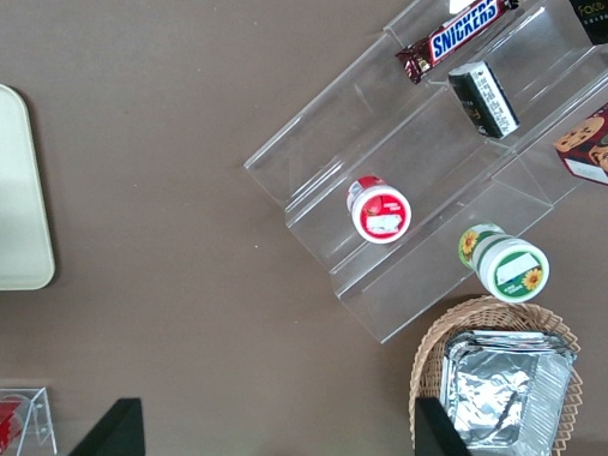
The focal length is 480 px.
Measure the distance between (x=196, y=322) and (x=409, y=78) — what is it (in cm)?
40.9

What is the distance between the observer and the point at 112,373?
2.183ft

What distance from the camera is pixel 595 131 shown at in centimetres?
45.0

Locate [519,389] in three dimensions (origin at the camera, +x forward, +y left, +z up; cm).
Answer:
(63.2, -28.9, -21.7)

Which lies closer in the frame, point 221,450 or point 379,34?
point 379,34

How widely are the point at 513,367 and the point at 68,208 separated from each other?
60.6cm

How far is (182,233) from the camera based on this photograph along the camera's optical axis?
607mm

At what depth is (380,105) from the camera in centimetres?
56.8

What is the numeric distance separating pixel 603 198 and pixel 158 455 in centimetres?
71.4

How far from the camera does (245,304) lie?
0.638m

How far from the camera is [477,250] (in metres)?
0.417

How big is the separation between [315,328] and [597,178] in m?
0.378

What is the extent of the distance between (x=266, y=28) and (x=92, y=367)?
1.649 ft

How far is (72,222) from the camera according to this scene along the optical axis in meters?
0.602

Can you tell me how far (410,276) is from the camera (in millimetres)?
556

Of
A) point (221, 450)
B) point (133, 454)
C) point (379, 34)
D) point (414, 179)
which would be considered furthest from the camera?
point (221, 450)

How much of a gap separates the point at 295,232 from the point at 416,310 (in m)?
0.174

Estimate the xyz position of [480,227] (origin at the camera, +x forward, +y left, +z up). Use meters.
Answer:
(0.448, -0.167, 0.001)

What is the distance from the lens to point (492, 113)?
433mm

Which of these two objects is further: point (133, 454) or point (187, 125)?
point (187, 125)

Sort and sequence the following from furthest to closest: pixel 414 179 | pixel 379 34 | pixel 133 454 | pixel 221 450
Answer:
pixel 221 450
pixel 414 179
pixel 379 34
pixel 133 454

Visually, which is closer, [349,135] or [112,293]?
[349,135]

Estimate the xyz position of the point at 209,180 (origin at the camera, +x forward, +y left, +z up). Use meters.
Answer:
(0.590, 0.117, 0.058)
